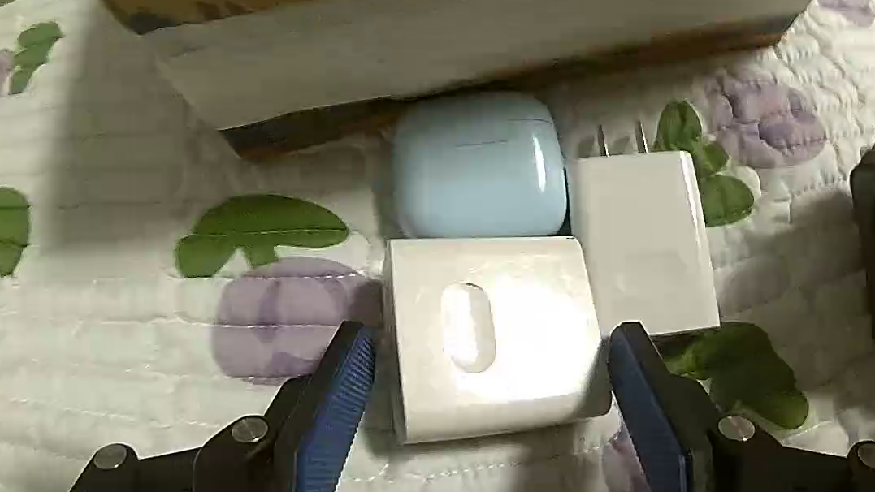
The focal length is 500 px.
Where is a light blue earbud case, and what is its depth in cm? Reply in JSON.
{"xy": [480, 179], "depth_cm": 13.5}
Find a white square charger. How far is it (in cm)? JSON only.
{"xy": [496, 337], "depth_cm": 11.2}
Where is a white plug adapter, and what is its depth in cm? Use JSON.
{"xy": [643, 243], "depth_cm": 13.0}
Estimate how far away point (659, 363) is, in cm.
9.6
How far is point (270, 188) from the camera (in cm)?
14.5
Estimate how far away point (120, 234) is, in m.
0.128
